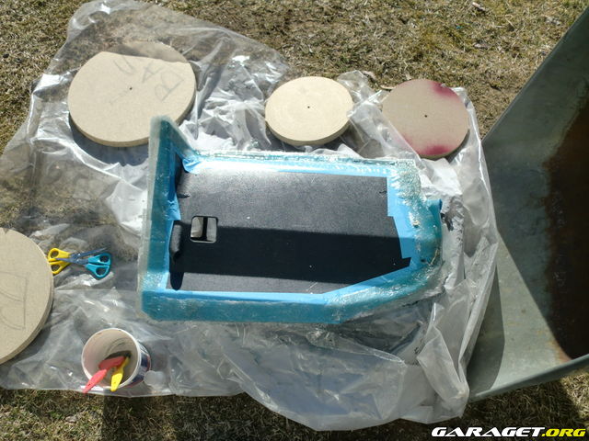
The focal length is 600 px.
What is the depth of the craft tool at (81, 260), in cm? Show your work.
Edge pixels: (47, 261), (111, 261)
True size across the view ≈ 14.3 cm
Apparent size = 111 − 47 = 64 px
Depth = focal length × true size / apparent size = 600 × 14.3 / 64 = 134.1 cm
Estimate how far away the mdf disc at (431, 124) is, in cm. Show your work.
Edge pixels: (399, 84), (457, 149)
True size across the view ≈ 21.7 cm
Apparent size = √((457 − 399)² + (149 − 84)²) = 87 px
Depth = focal length × true size / apparent size = 600 × 21.7 / 87 = 149.7 cm
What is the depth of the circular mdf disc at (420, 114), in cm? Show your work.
Edge pixels: (401, 83), (458, 148)
True size across the view ≈ 21.6 cm
Apparent size = √((458 − 401)² + (148 − 83)²) = 86 px
Depth = focal length × true size / apparent size = 600 × 21.6 / 86 = 150.7 cm
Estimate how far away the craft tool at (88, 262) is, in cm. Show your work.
Edge pixels: (54, 260), (111, 256)
True size across the view ≈ 12.8 cm
Apparent size = √((111 − 54)² + (260 − 256)²) = 57 px
Depth = focal length × true size / apparent size = 600 × 12.8 / 57 = 134.7 cm
